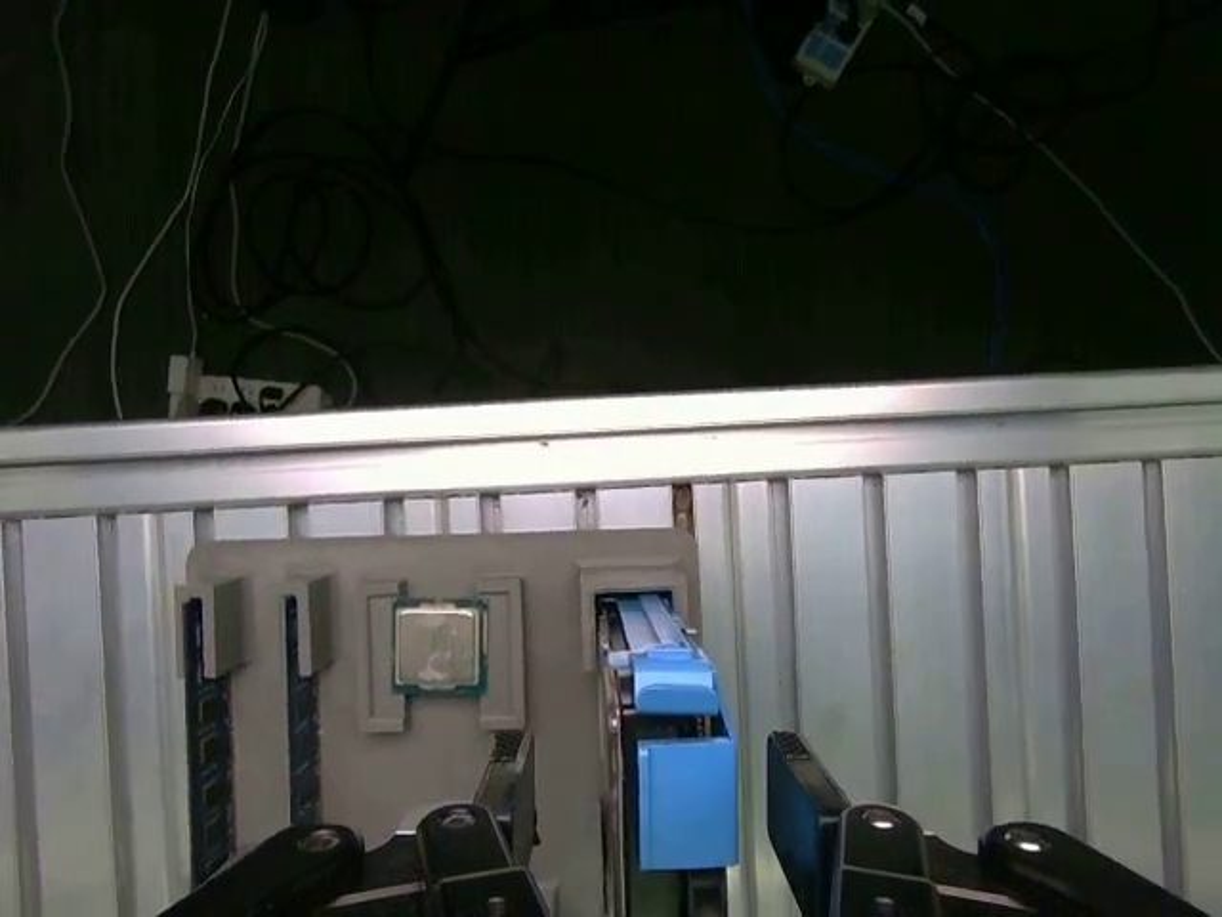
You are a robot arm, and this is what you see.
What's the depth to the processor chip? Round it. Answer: 11 inches.
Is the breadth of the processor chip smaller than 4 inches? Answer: Yes.
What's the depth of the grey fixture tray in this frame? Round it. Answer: 12 inches.
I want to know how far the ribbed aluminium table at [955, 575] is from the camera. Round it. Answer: 12 inches.
